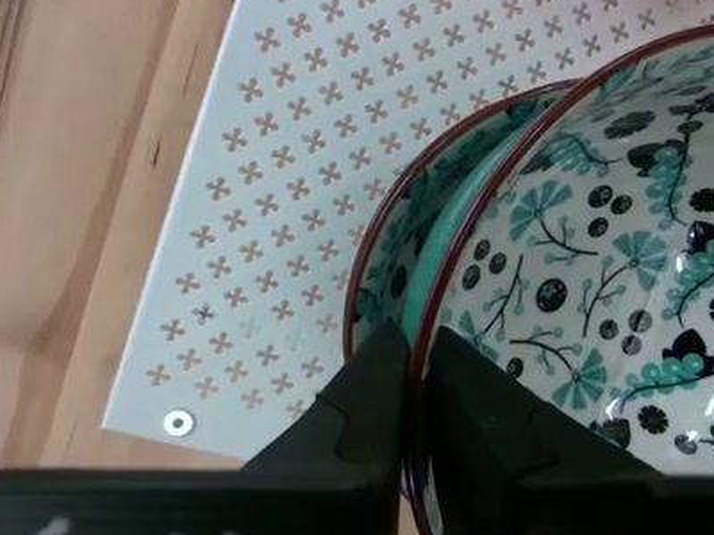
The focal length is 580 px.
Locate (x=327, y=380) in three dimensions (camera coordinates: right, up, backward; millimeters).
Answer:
(-10, -37, -193)

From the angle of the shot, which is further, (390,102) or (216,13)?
(216,13)

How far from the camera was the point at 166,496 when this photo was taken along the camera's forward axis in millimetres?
35

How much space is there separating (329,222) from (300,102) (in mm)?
39

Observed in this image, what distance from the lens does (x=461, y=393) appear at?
0.078 meters

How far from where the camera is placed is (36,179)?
0.971 ft

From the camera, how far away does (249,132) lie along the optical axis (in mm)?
180

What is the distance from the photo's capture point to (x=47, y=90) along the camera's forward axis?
0.951ft

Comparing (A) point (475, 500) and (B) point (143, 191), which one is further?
(B) point (143, 191)

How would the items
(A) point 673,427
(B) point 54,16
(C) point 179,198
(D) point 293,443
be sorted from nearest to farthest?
(D) point 293,443 < (A) point 673,427 < (C) point 179,198 < (B) point 54,16

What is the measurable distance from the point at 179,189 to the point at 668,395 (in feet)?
0.508

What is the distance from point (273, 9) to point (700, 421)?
171 mm

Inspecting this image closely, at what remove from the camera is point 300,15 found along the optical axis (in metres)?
0.178

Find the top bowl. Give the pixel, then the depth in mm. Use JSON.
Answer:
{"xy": [686, 236], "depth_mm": 155}

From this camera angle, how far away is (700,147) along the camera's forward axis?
14.0cm

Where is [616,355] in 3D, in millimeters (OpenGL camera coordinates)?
(73, -25, -162)

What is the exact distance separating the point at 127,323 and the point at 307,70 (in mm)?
196

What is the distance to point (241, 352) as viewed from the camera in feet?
0.610
